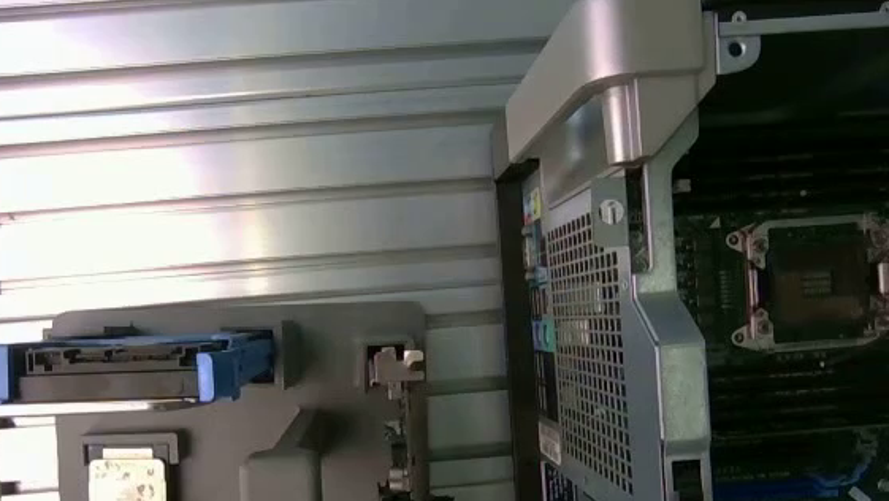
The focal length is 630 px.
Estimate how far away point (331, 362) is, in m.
0.367
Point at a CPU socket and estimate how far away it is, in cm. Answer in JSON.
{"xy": [816, 271], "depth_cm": 35.2}
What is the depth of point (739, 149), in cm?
34.8
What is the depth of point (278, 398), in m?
0.366
